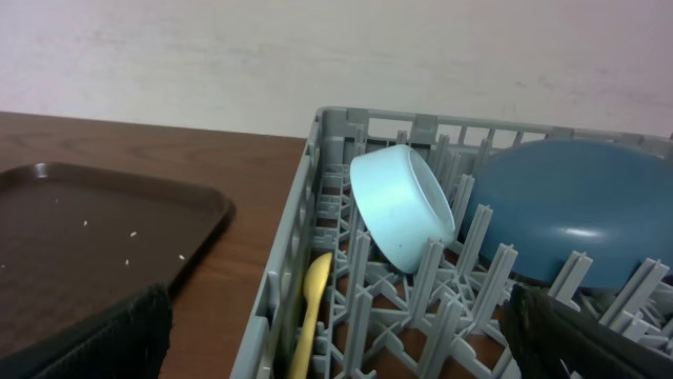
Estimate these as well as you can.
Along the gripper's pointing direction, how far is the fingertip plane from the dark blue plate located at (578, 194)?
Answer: roughly 19.6 centimeters
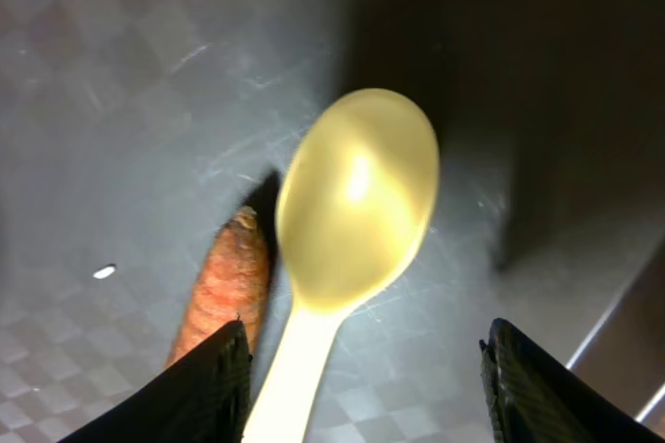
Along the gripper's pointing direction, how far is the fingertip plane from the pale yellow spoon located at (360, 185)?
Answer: roughly 0.6 centimeters
